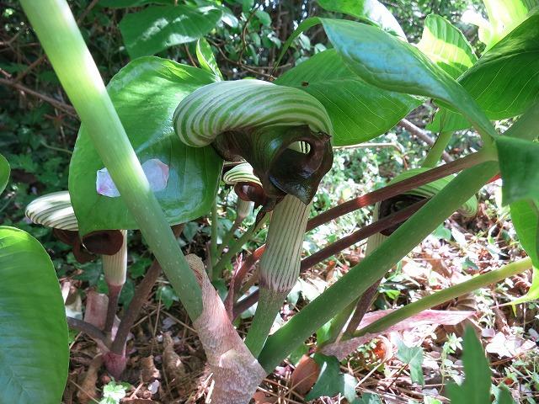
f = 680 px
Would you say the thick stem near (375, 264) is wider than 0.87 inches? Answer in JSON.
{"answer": false}

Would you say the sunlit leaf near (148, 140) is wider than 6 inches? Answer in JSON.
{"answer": false}

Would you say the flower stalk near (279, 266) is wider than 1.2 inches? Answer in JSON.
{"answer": false}

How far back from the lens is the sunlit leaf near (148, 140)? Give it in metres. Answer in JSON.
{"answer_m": 0.287}

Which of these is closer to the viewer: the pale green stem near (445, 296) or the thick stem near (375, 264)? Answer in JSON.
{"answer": "thick stem"}

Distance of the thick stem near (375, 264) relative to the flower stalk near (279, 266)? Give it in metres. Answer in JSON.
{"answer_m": 0.042}

